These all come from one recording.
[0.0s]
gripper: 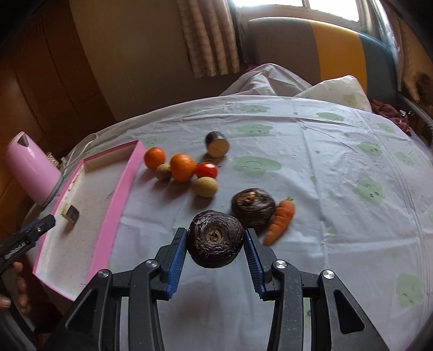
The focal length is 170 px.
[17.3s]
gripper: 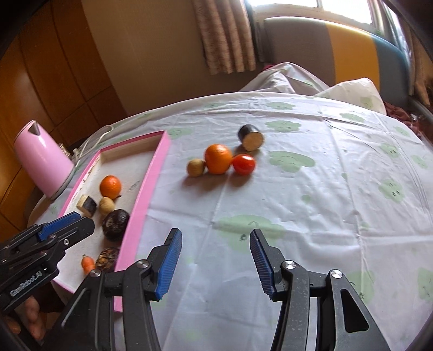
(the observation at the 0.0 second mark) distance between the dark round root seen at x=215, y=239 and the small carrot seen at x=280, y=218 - 79 mm
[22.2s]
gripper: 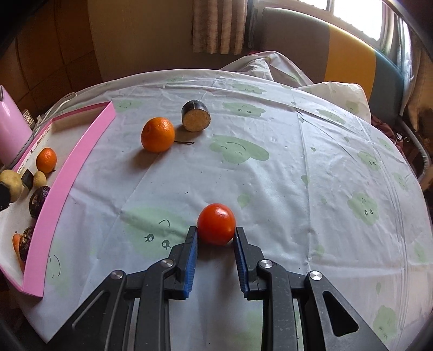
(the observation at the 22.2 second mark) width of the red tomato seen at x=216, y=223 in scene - 28 mm
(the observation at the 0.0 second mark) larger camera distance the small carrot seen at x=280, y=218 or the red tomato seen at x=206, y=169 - the red tomato
